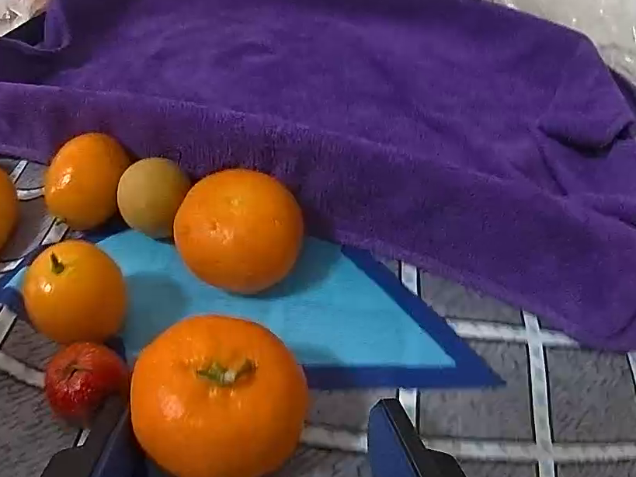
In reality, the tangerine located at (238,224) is 3.8 centimeters wide.
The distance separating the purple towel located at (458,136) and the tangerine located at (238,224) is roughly 11.5 centimeters.
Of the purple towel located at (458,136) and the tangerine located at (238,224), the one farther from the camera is the purple towel.
